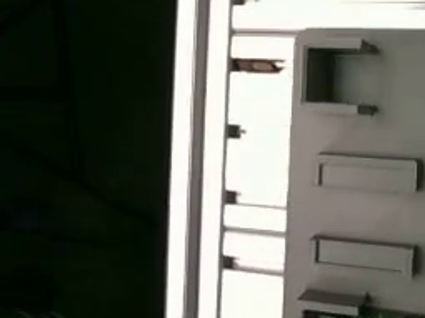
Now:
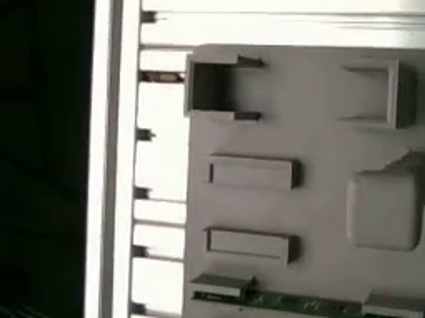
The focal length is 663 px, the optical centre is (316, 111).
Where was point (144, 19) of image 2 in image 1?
[235, 0]
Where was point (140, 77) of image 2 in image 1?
[231, 66]
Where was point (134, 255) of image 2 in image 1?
[223, 267]
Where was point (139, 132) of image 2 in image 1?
[229, 128]
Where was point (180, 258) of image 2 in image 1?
[279, 271]
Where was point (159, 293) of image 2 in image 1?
[251, 310]
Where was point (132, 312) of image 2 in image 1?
out of view
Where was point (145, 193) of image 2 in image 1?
[234, 198]
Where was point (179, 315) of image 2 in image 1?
out of view
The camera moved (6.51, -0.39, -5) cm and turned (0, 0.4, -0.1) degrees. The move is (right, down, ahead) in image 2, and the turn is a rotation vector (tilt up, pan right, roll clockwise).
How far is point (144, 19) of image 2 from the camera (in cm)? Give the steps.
Same point in image 1: (235, 0)
Lens distortion: small
Corrected for the turn = (235, 0) rotated by (0, -0.4, 0.1) degrees = (230, 0)
Shift in x = 230 - 144 = 86 px
Pixels from centre = 230 - 316 = -86 px
Depth = (focal length * move right - pixels from centre * move ahead) / shift = (663 * 6.51 - (-86) * (-5)) / 86 = (4316.13 - 430) / 86 = 3886.13 / 86 = 45.2 cm
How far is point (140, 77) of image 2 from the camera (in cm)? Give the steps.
Same point in image 1: (231, 66)
Lens distortion: small
Corrected for the turn = (231, 66) rotated by (0, -0.4, 0.1) degrees = (226, 66)
Shift in x = 226 - 140 = 86 px
Pixels from centre = 226 - 316 = -90 px
Depth = (focal length * move right - pixels from centre * move ahead) / shift = (663 * 6.51 - (-90) * (-5)) / 86 = (4316.13 - 450) / 86 = 3866.13 / 86 = 45.0 cm
